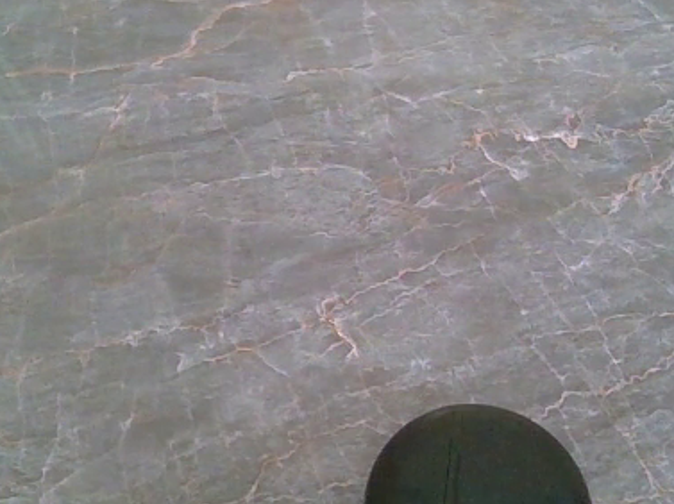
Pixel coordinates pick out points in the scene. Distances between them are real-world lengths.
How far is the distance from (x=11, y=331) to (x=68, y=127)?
3.75 inches

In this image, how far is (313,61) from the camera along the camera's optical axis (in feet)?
0.943

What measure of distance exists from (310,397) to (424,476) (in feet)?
0.151

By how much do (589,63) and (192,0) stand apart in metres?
0.178

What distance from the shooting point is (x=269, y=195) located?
239mm

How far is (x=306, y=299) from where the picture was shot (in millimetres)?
209

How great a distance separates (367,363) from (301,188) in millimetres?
73

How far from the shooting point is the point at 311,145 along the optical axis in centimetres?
25.4

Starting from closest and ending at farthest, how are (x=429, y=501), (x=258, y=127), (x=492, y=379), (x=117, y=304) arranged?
(x=429, y=501), (x=492, y=379), (x=117, y=304), (x=258, y=127)

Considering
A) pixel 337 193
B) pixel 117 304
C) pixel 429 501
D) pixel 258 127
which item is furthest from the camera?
pixel 258 127

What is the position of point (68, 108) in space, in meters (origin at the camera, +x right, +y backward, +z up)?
(-0.106, -0.281, 0.057)

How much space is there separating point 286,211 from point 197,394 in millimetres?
70

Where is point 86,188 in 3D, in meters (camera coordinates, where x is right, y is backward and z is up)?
(-0.088, -0.249, 0.022)

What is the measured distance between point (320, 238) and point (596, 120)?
109 millimetres

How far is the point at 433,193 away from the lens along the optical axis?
0.233 metres

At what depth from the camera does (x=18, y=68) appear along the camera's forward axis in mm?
302

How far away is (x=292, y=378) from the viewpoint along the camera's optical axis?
0.629 feet

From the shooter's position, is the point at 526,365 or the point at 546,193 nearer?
the point at 526,365

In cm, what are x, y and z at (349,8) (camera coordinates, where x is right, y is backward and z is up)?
(0.5, -31.2, 10.7)

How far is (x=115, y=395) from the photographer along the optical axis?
19.3 centimetres

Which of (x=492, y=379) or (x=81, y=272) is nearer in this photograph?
(x=492, y=379)

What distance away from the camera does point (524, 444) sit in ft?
0.509

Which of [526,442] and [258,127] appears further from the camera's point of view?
[258,127]
